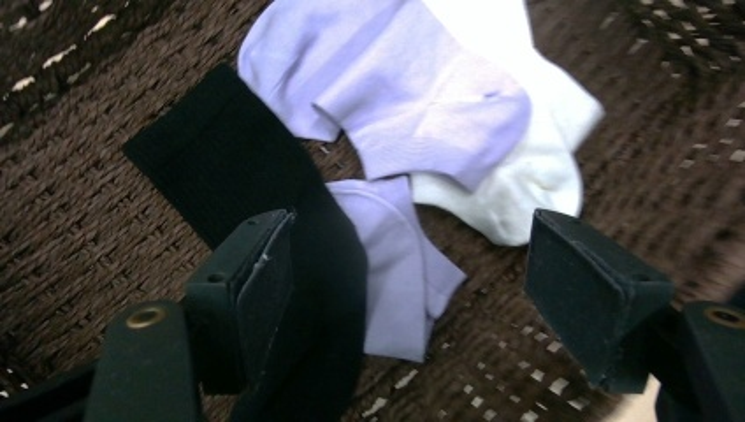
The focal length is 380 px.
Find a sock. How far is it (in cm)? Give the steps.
Position in the image: (415, 276)
Endpoints: (384, 179), (424, 354)
Span in pixels = √((424 − 384)² + (354 − 179)²) = 180 px
True span ≈ 9.5 cm
Distance from the camera = focal length × true span ÷ span in pixels = 380 × 9.5 ÷ 180 = 20.1 cm
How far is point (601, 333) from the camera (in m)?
0.07
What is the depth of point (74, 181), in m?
0.20
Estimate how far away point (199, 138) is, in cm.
20.0
